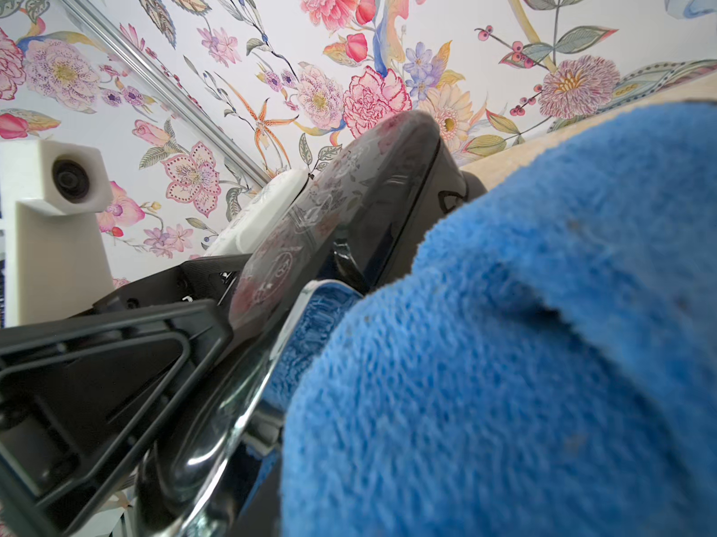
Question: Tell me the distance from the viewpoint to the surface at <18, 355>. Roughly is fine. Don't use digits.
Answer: eighty-nine millimetres

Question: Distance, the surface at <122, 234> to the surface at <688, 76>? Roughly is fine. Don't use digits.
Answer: nine hundred ninety-two millimetres

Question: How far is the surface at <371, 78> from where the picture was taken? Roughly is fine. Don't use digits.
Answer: five hundred eight millimetres

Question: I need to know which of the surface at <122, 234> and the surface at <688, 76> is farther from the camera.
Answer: the surface at <122, 234>

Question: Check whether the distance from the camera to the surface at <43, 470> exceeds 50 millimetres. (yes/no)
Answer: yes

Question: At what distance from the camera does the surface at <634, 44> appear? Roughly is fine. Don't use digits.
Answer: three hundred thirty-five millimetres

